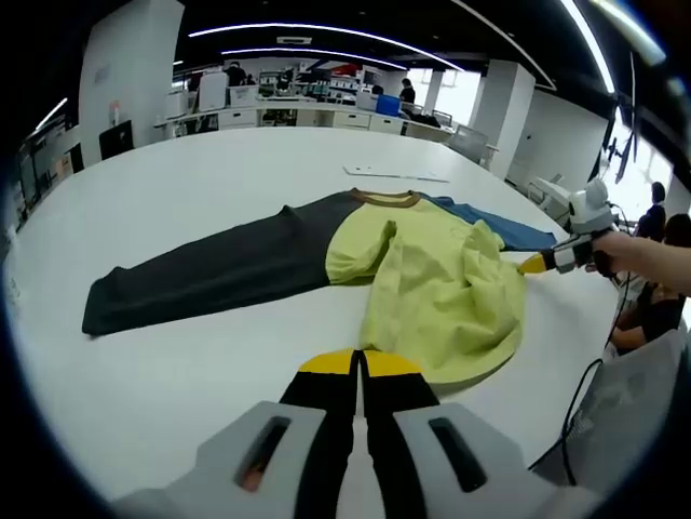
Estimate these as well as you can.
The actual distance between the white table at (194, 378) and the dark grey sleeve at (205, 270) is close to 11.3 centimeters.
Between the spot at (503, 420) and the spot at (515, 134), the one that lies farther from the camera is the spot at (515, 134).
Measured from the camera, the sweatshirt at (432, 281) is 23.6 centimeters away.
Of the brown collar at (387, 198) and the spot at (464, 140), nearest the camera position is the brown collar at (387, 198).
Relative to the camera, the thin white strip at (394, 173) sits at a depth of 52.5 centimeters.
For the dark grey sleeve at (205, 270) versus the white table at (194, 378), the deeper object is the dark grey sleeve.
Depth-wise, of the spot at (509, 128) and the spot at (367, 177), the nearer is the spot at (367, 177).
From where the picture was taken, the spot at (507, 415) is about 13.2 centimeters away.
